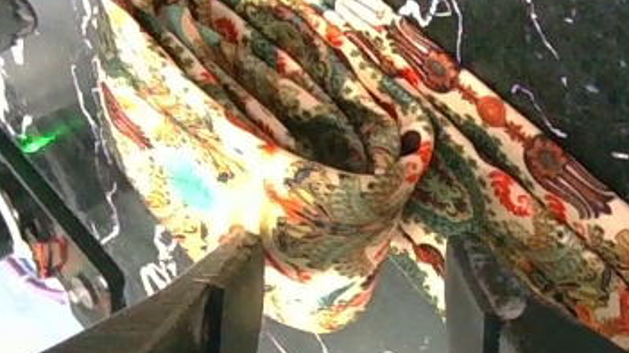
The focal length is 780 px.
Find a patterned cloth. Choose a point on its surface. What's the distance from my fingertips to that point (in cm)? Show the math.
Where the fingertips would meet: pixel (349, 247), depth ~ 14.9 cm
Patterned cloth: pixel (307, 129), depth ~ 15.1 cm
Forward = object depth - fingertip depth = 15.1 - 14.9 = 0.2 cm
Right of the fingertips ~ -0.8 cm
Down from the fingertips ~ -2.2 cm
Distance = sqrt(forward**2 + right**2 + down**2) = sqrt(0.2**2 + (-0.8)**2 + (-2.2)**2) = 2.3 cm
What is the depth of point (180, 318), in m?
0.097
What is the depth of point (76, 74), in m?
0.289
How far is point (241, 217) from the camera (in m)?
0.147
